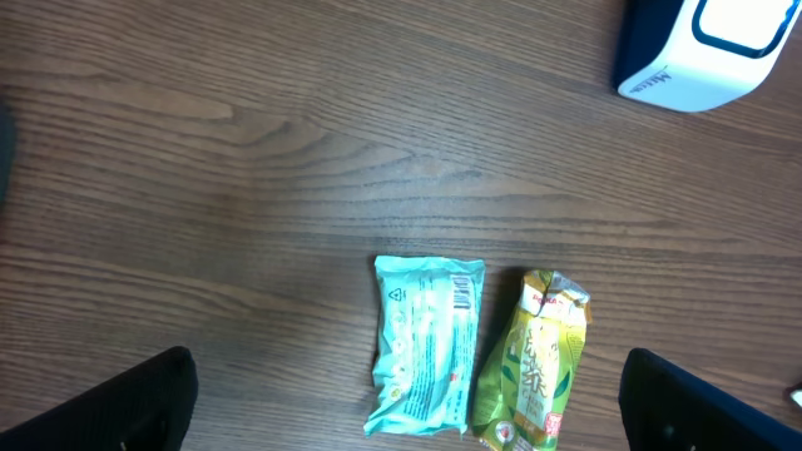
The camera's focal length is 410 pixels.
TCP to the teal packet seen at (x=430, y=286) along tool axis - 17 centimeters
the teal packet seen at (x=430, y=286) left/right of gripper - right
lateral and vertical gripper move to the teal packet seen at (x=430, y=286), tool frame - right by 2 centimeters / down by 9 centimeters
